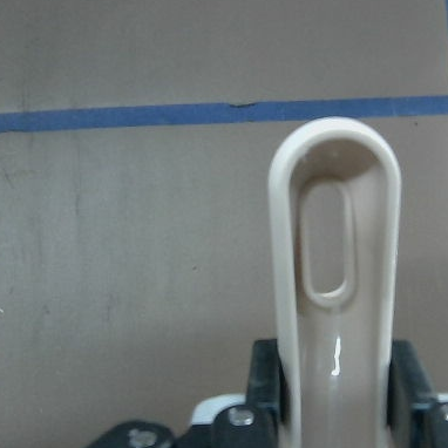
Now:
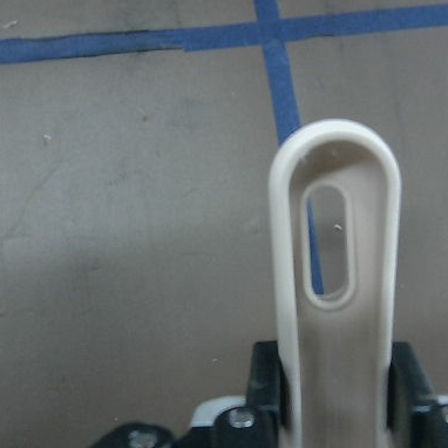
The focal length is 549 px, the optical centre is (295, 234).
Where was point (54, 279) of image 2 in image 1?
out of view
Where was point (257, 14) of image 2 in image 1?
out of view
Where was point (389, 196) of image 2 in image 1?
moved
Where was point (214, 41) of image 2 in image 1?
out of view
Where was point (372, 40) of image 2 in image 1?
[63, 137]
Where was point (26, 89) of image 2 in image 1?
out of view
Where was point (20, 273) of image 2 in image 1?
out of view
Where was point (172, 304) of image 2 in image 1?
out of view
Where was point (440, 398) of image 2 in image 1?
on the gripper
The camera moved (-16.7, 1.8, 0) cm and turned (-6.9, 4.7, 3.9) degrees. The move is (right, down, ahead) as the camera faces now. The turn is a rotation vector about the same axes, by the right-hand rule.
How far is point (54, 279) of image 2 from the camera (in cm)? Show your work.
Match in image 1: out of view, so can't triangulate
Depth ≈ 21.7 cm
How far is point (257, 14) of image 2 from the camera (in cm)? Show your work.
Match in image 1: out of view, so can't triangulate
Depth ≈ 23.3 cm
